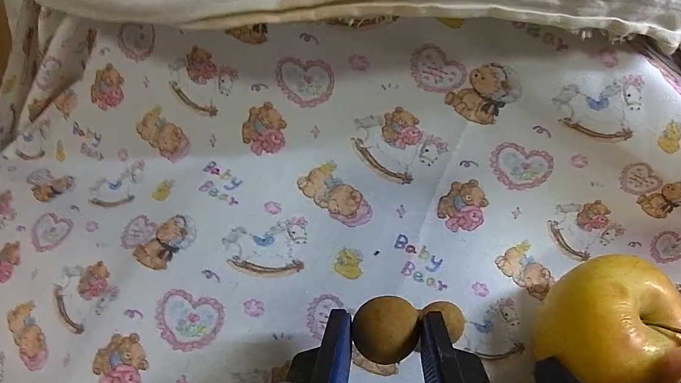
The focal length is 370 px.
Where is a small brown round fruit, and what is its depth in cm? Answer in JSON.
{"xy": [385, 330], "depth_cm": 11.7}
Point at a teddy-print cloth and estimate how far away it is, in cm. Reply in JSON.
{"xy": [171, 210], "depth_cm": 19.8}
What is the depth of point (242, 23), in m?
0.117
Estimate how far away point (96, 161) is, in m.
0.220
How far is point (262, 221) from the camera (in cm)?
20.7
